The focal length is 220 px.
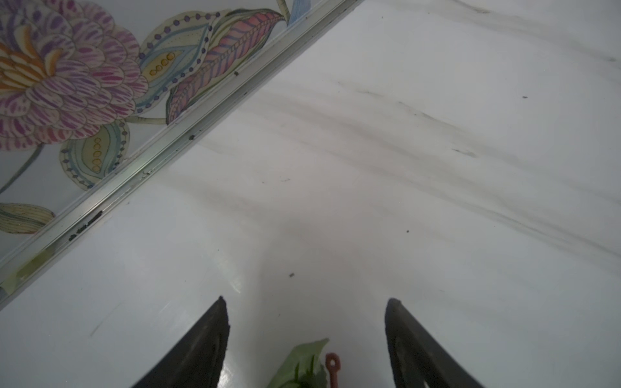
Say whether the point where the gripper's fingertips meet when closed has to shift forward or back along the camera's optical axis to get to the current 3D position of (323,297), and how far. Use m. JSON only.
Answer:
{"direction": "forward", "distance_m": 0.030}

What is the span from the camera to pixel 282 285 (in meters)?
0.125

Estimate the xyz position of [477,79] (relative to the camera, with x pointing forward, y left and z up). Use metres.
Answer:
(0.153, -0.120, 0.072)

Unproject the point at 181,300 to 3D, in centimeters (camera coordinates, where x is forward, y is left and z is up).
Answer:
(12.2, 7.1, -5.9)

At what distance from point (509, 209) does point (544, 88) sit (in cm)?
9.0

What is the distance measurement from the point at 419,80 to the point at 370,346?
162 millimetres

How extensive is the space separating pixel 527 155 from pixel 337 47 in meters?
0.145

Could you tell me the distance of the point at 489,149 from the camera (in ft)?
0.474

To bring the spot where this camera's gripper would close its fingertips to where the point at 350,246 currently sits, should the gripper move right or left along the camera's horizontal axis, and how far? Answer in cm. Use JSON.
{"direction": "right", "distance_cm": 2.5}

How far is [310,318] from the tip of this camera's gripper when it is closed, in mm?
33

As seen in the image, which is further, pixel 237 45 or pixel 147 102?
pixel 237 45

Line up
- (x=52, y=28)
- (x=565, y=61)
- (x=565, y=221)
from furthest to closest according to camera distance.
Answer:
(x=565, y=61) > (x=565, y=221) > (x=52, y=28)

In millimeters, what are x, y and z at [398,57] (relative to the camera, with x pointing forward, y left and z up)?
(153, -64, 86)

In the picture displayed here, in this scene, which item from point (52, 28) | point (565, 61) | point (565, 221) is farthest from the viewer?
point (565, 61)

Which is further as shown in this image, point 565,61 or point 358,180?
point 565,61

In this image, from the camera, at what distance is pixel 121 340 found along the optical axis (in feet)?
0.387

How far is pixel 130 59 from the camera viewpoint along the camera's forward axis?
0.455 ft

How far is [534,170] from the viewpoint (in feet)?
0.470

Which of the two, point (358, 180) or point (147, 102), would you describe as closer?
point (358, 180)

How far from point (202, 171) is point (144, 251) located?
5.4 cm

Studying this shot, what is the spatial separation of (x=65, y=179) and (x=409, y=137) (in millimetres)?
247

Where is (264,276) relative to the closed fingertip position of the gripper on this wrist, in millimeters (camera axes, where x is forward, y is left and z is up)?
(31, 25, 3)

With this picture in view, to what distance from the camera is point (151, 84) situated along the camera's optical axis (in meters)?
0.158

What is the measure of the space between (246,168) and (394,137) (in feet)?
0.320

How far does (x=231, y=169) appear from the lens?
136 mm

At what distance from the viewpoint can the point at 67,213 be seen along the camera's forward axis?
0.574ft

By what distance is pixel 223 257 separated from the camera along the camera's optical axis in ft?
0.416
